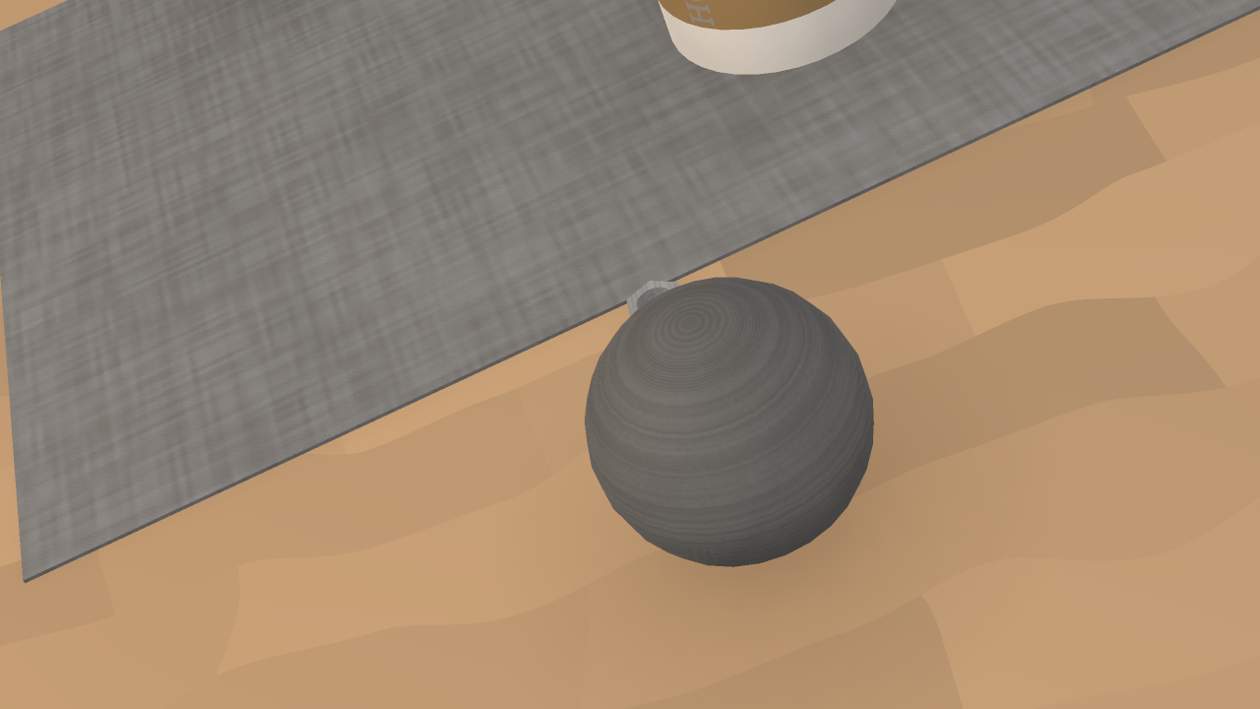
Is the separation between point (x=633, y=419) and the camera under 0.4 meters? Answer yes or no.
=> Yes.
If you measured from the camera, would point (x=112, y=496) or the ball seen at (x=729, y=421) be closer? Reply in plain English.
=> The ball seen at (x=729, y=421) sits closer.
What's the depth to point (x=717, y=698)? Reply in plain English.
=> Roughly 0.342 meters from the viewpoint.
Of point (x=828, y=306) and point (x=742, y=517), which has the smaller depth? Reply in plain English.
=> It's point (x=742, y=517).
How far back from the lens is point (x=666, y=501)? Reply in plain English.
=> The camera is 0.330 meters from point (x=666, y=501).
What is the true 3D distance from the ball seen at (x=729, y=421) to point (x=293, y=613)? Reply in plain English.
=> Straight line: 0.122 meters.
